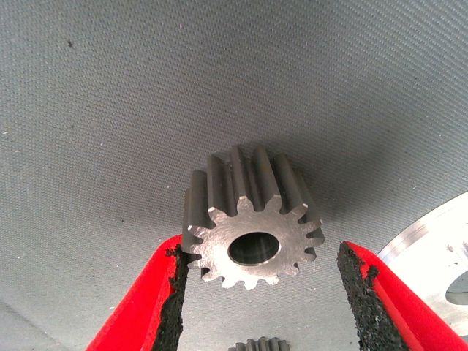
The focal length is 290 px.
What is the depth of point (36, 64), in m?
0.069
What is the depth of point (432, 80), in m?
0.082
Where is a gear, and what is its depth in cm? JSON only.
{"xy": [252, 223], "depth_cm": 7.7}
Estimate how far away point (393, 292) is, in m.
0.070
